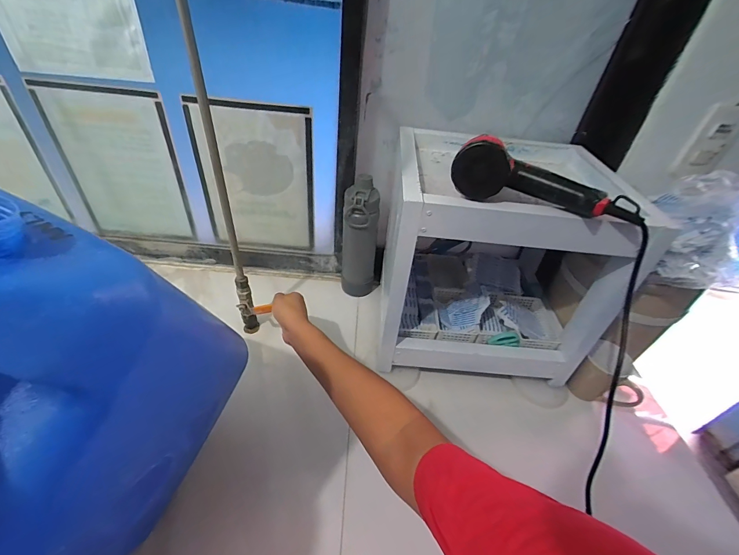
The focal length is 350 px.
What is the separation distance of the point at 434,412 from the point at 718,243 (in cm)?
51.2

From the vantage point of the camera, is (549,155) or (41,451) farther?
(549,155)

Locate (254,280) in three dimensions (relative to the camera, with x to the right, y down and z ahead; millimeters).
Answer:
(-265, 6, 806)

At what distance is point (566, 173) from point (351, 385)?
569 mm

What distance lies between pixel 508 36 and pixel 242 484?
32.94 inches

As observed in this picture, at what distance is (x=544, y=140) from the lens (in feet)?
2.224

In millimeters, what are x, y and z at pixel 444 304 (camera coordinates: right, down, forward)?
(156, 56, 732)

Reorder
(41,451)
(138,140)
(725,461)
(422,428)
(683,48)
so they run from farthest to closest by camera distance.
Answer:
(725,461) → (138,140) → (683,48) → (422,428) → (41,451)

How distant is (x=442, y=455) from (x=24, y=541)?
290 millimetres

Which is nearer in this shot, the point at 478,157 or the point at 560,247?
the point at 478,157

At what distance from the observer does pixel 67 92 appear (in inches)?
24.26

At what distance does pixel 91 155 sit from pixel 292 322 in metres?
0.545

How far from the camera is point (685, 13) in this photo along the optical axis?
1.807 feet

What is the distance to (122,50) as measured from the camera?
0.578m

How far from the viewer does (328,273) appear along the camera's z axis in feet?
2.775

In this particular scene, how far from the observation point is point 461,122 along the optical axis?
0.678 m

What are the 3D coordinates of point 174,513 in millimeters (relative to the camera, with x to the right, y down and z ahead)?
(-259, 313, 465)

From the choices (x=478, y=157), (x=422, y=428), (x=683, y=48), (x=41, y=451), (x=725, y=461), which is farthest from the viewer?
(x=725, y=461)

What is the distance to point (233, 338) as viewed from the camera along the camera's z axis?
1.586 feet

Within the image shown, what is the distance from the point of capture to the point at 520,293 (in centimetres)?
73.2

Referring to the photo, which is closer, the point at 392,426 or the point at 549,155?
the point at 392,426

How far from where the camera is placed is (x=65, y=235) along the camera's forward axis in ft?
0.684

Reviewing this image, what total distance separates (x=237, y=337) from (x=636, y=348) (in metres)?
0.754
